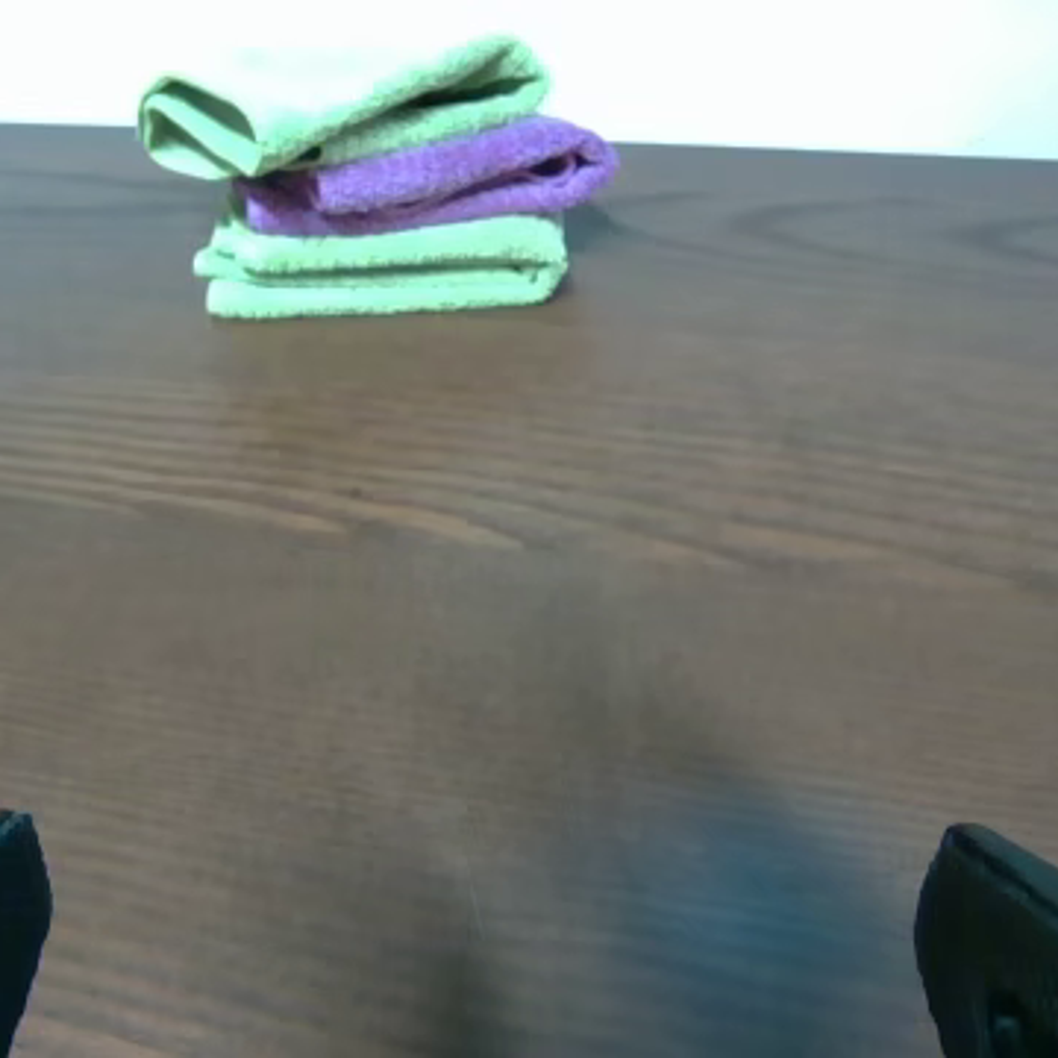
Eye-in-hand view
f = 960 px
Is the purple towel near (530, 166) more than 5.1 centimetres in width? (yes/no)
No
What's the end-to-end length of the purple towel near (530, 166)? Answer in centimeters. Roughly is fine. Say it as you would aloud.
Sixteen centimetres
